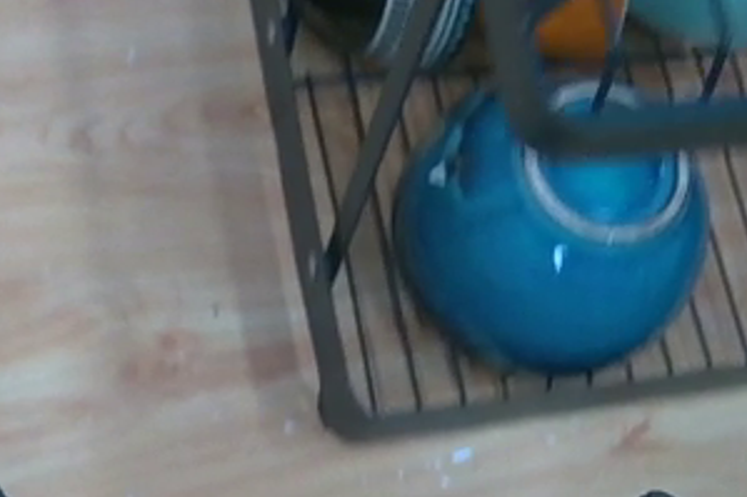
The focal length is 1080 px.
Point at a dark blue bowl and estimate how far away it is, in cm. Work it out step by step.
Position in the image: (550, 243)
Opposite edges: (398, 200), (689, 291)
Apparent size = √((689 − 398)² + (291 − 200)²) = 305 px
True size ≈ 11.2 cm
Depth = focal length × true size ÷ apparent size = 1080 × 11.2 ÷ 305 = 39.7 cm
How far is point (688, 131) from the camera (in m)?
0.205
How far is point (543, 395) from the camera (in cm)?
40.7
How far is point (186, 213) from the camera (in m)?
0.444
